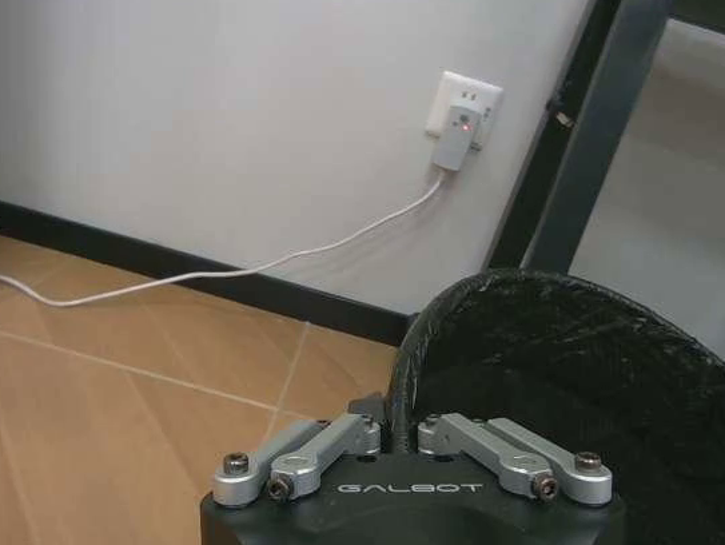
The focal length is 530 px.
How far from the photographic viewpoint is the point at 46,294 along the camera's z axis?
0.759m

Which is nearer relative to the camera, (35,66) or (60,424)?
(60,424)

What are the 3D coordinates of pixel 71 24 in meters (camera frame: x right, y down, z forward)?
(-0.406, -0.345, 0.738)

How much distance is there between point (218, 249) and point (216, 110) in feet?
0.712

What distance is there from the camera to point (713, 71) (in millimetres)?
683

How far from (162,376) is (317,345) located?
0.247 metres

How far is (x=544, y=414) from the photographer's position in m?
0.299

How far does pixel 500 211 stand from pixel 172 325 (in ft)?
1.688

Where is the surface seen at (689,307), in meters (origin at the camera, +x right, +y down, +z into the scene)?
(0.517, 0.056, 0.817)

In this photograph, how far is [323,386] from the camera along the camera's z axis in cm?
74.2

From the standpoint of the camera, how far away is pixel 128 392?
0.630 meters

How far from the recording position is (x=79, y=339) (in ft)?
2.268

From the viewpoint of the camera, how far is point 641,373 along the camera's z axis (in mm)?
280

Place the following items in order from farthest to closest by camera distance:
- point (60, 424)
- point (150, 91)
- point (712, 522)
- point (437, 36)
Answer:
point (150, 91)
point (437, 36)
point (60, 424)
point (712, 522)

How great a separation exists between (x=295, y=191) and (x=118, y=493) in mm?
471

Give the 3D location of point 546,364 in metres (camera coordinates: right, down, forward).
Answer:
(0.105, 0.052, 0.295)

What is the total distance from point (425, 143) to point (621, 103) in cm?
32.0

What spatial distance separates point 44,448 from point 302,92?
538 millimetres

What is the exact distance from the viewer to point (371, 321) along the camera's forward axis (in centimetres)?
87.1

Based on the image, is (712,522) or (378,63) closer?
(712,522)

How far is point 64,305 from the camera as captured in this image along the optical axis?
74.4cm

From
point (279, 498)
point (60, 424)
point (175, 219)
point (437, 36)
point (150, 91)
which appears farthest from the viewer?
point (175, 219)

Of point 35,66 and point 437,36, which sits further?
point 35,66
